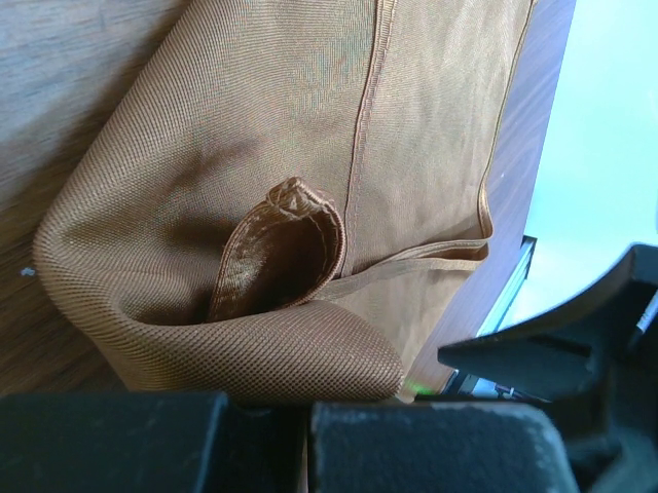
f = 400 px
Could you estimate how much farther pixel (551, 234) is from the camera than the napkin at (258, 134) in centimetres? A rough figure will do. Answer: 46
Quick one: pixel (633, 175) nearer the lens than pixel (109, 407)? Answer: No
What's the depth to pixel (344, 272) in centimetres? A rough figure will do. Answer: 16
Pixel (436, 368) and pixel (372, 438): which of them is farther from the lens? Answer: pixel (436, 368)
